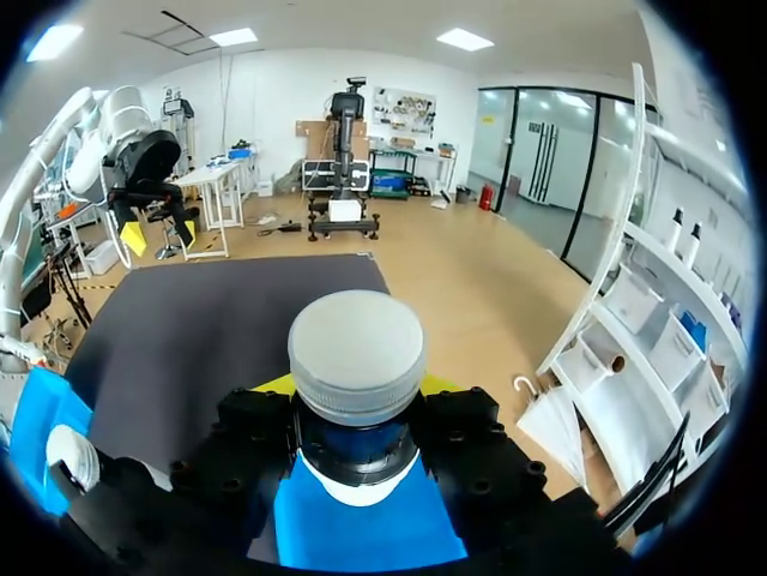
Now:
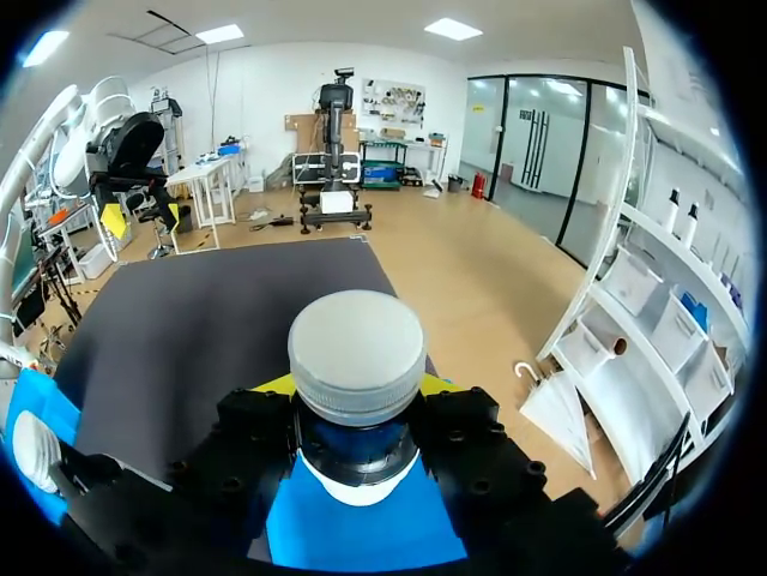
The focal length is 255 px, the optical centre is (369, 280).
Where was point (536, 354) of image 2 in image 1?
[535, 369]
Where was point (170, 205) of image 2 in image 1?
[187, 223]
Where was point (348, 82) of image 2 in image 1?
[359, 91]
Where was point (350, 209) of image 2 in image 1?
[358, 218]
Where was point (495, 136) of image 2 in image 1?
[504, 148]
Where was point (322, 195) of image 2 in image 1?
[331, 202]
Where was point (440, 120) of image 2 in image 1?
[450, 130]
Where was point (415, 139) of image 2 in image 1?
[424, 149]
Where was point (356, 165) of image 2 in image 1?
[365, 173]
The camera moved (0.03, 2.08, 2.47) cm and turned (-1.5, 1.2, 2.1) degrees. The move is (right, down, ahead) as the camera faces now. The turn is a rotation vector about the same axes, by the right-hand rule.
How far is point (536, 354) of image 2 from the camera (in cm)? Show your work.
In image 1: (535, 369)
Lens distortion: too large to triangulate
Depth by eye: about 125.6 cm
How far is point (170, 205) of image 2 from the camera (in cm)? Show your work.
In image 1: (187, 223)
Lens distortion: too large to triangulate
Depth by eye: about 26.0 cm
